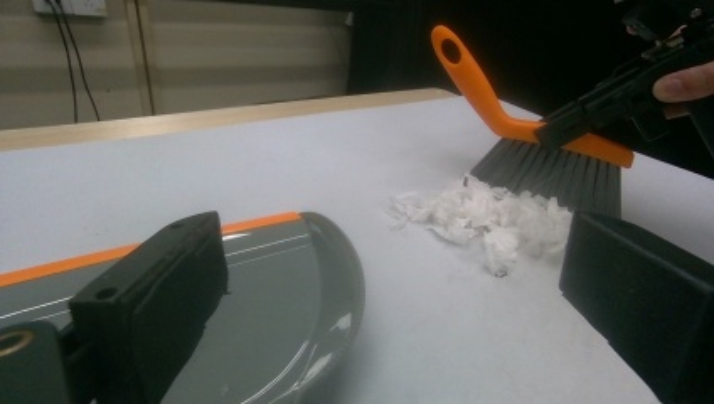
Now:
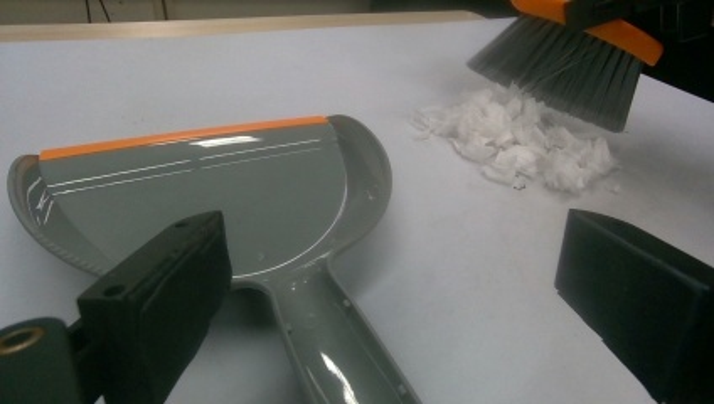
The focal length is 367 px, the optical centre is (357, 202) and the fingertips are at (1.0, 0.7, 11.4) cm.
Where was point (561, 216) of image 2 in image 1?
[548, 302]
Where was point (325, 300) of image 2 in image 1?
out of view
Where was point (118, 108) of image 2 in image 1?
[83, 218]
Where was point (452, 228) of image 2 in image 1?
[434, 330]
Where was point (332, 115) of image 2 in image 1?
[305, 211]
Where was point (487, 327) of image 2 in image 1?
out of view
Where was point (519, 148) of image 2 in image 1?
[501, 231]
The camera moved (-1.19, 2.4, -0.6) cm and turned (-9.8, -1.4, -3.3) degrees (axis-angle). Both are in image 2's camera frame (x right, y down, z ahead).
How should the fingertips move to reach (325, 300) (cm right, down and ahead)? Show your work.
Match in image 1: out of view, so can't triangulate
Depth ≈ 13.6 cm
Right of the camera = (x − centre x) × depth / focal length = (325 − 357) × 13.6 / 367 = -1.2 cm
Down from the camera = (y − centre y) × depth / focal length = (300 − 202) × 13.6 / 367 = 3.6 cm
From the fingertips = (right, down, depth) − fingertips = (-1.2, 3.6, 13.6) − (1.0, 0.7, 11.4) = (-2.2, 2.9, 2.2) cm
Between the fingers? no
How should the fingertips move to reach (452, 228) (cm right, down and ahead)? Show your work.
Match in image 1: (434, 330)
Lens distortion: small
Without the rotation = (434, 330) rotated by (9.8, 1.4, 3.3) degrees = (434, 268)
Shift in y = 268 − 228 = 40 px
Pixels from centre = 268 − 202 = 66 px
Depth = (focal length × move down − pixels from centre × move ahead) / shift = (367 × 2.4 − 66 × (-0.6)) / 40 = (880.8 − (-39.6)) / 40 = 920.4 / 40 = 23.0 cm
Right of the camera = (x − centre x) × depth / focal length = (452 − 357) × 23.0 / 367 = 6.0 cm
Down from the camera = (y − centre y) × depth / focal length = (228 − 202) × 23.0 / 367 = 1.6 cm
From the fingertips = (right, down, depth) − fingertips = (6.0, 1.6, 23.0) − (1.0, 0.7, 11.4) = (5.0, 0.9, 11.6) cm
Between the fingers? no
